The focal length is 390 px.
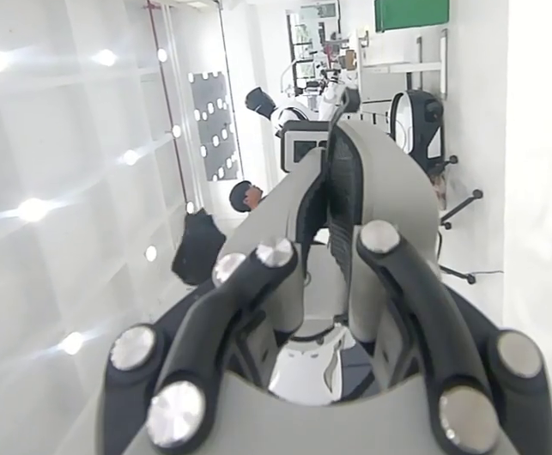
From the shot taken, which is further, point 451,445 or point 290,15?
point 290,15

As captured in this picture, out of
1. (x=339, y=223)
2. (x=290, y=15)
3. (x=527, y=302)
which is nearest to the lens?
(x=339, y=223)

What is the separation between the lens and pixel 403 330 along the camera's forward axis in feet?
0.257

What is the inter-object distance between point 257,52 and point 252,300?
22.129 feet

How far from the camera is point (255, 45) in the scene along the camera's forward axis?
609.0cm

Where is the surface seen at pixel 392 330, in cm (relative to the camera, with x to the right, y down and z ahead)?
(2.5, 2.0, 8.3)

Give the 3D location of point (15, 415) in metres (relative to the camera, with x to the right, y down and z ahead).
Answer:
(-2.278, 1.574, 4.235)

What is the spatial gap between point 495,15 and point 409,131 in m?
1.137

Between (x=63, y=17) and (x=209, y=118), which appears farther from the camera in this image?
(x=209, y=118)

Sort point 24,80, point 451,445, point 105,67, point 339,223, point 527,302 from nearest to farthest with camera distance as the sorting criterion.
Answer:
1. point 451,445
2. point 339,223
3. point 527,302
4. point 24,80
5. point 105,67

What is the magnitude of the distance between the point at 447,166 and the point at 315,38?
416.1 cm

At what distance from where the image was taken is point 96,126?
487.8cm

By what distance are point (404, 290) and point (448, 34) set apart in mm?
2794

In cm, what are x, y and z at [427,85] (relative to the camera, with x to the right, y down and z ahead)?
(122.6, -114.6, 280.5)

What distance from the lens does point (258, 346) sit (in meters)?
0.088

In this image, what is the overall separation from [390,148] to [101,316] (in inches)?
215.30

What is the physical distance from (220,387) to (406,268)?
0.041 metres

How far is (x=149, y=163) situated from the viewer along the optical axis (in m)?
5.782

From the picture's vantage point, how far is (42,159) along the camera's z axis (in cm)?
429.6

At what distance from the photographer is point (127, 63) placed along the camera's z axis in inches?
208.91

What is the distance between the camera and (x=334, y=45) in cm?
557.4

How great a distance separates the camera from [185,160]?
6.504m

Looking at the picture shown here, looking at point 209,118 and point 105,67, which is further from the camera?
point 209,118
